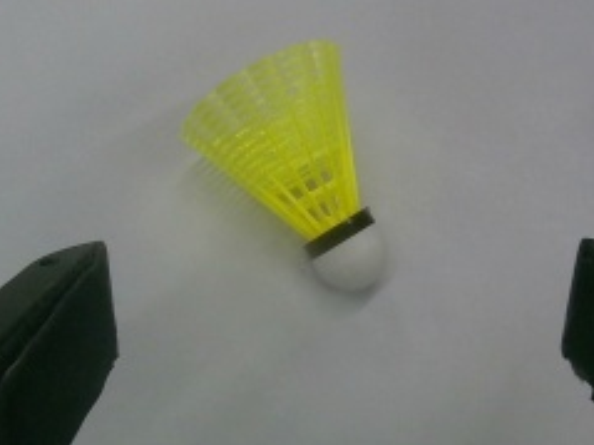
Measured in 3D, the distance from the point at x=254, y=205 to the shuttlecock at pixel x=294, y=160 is 3.8 cm.
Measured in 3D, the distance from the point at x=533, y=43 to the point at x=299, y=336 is 21.3 cm.
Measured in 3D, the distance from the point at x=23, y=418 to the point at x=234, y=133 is 12.2 cm.
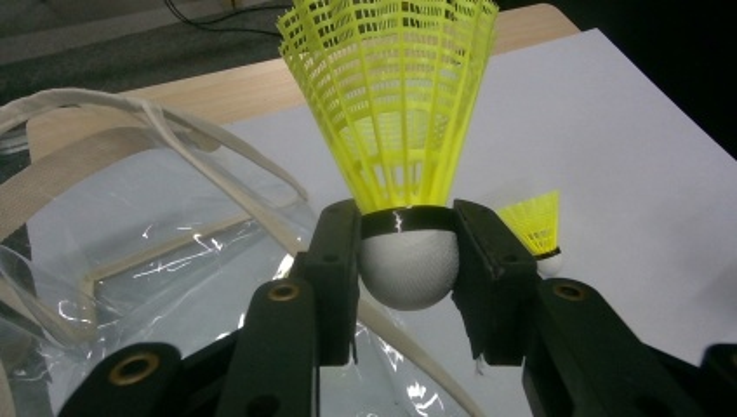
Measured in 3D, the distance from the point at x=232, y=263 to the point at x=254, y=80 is 25.0 cm.
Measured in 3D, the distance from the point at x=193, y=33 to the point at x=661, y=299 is 157.0 cm.
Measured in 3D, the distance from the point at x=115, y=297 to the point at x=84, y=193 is 11.2 cm.
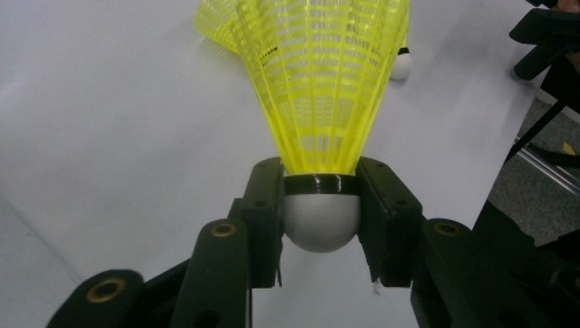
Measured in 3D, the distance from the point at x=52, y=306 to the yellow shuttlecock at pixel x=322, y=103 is 19.3 cm.
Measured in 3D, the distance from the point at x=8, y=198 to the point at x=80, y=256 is 5.9 cm.
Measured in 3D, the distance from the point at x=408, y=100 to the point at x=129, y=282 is 28.6 cm.
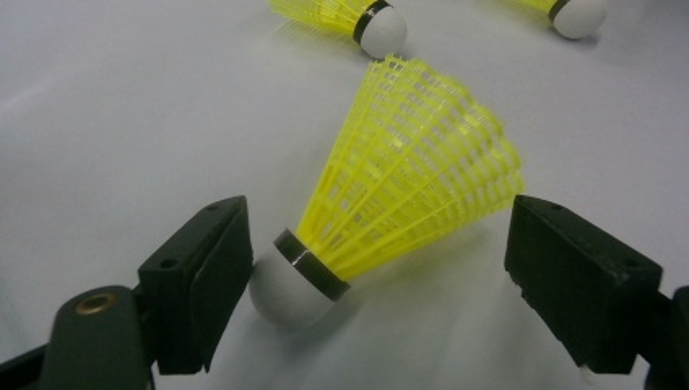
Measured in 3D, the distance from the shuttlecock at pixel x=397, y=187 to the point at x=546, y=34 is 19.6 cm.
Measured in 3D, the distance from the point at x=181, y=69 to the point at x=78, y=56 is 6.6 cm.
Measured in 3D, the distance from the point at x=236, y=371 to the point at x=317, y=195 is 5.9 cm.
